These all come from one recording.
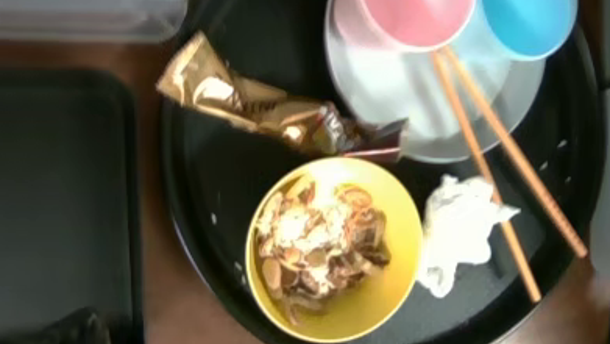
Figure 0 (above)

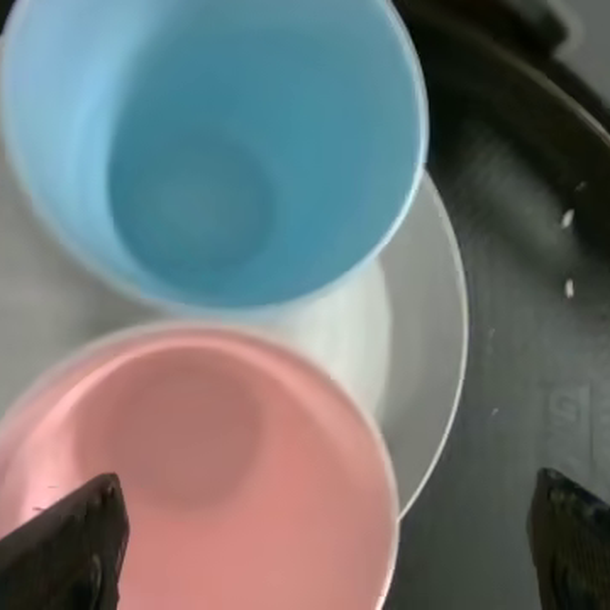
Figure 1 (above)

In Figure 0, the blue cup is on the right.
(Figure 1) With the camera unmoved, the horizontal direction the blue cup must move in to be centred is right.
